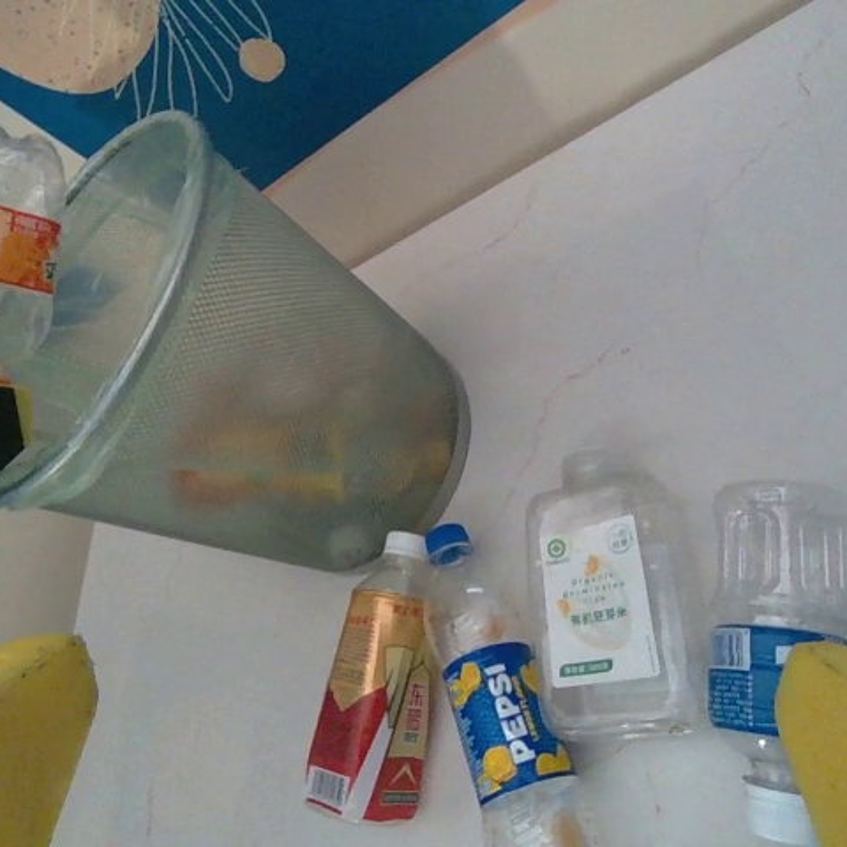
Operator: In a frame centered on the blue-labelled bottle seen at (x=764, y=644) with image x pointing right, is the x coordinate of the red-and-orange bottle seen at (x=376, y=706) positive or negative?
Robot: negative
Operator: If you push the blue-labelled bottle seen at (x=764, y=644) toward the centre of the photo, on which side of it are you, left or right?
Robot: right
Operator: Sweeping your gaze from the left side of the picture, which of the white-labelled bottle seen at (x=606, y=600) or the red-and-orange bottle seen at (x=376, y=706) would you notice later?
Robot: the white-labelled bottle
Operator: From the camera's view, if a tape measure were pulled out from the white-labelled bottle seen at (x=606, y=600) to reach the gripper, which way would it extend, right or left?
Robot: left
